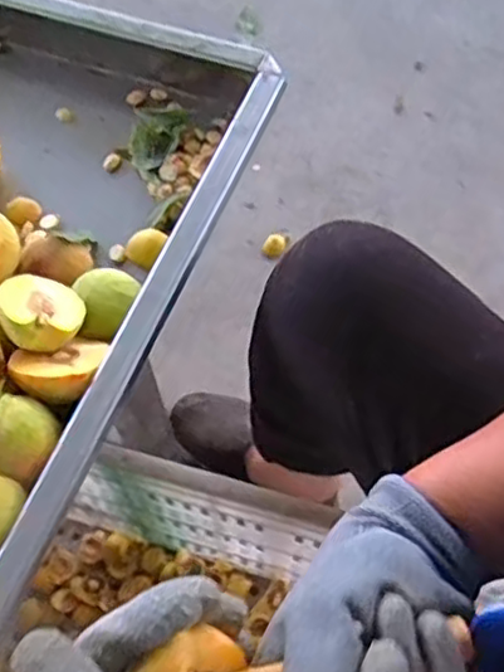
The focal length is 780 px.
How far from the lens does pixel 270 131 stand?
117.5cm

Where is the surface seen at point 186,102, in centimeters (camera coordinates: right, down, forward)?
(-5.9, -20.8, 69.6)

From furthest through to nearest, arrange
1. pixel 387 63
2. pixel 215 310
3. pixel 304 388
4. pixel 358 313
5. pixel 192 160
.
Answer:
pixel 387 63
pixel 215 310
pixel 192 160
pixel 304 388
pixel 358 313

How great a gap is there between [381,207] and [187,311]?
12.85 inches

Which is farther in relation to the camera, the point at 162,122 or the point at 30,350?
the point at 162,122

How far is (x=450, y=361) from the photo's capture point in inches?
18.98

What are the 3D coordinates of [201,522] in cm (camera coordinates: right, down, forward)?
(-4.8, 17.8, 73.9)

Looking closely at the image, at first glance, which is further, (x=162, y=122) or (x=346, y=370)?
(x=162, y=122)

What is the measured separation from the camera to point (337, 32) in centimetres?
132.1

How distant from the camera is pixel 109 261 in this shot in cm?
61.8

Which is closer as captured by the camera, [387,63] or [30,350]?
[30,350]

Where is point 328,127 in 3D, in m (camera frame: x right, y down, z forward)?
(0.115, -0.315, 1.190)

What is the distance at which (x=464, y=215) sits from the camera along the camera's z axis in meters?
1.124

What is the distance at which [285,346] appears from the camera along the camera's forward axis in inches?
20.90

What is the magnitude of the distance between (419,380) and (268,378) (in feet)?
0.459

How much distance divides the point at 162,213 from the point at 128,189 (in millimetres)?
113

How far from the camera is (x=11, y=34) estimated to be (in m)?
0.729

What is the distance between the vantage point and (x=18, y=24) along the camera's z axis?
72.3 centimetres

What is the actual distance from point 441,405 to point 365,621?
0.625ft

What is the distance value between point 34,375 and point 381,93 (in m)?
0.914

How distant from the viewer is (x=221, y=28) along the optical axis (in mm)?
1391

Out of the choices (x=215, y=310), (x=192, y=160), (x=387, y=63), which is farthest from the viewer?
(x=387, y=63)

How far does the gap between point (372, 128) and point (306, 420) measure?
734mm
